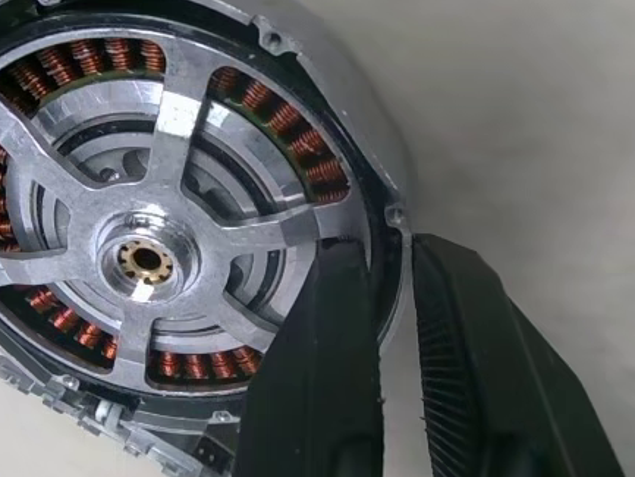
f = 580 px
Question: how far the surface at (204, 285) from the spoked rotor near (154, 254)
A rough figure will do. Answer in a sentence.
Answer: Measured in 3D, the distance from the surface at (204, 285) to the spoked rotor near (154, 254) is 1 cm.

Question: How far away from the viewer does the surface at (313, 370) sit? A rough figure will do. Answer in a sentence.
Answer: Judging by eye, the surface at (313, 370) is 7 cm from the camera.

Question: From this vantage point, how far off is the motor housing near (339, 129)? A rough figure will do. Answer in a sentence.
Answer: In this image, the depth of the motor housing near (339, 129) is roughly 9 cm.

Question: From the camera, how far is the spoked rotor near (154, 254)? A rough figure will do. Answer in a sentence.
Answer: The spoked rotor near (154, 254) lies at roughly 11 cm from the camera.

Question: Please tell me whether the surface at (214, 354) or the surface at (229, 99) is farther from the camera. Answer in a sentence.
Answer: In this photo, of the surface at (214, 354) and the surface at (229, 99), the more distant one is the surface at (214, 354).

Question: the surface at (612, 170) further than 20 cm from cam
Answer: No

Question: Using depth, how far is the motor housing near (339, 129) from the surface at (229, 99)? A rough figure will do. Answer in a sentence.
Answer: The vector from the motor housing near (339, 129) to the surface at (229, 99) has a length of 2 cm.

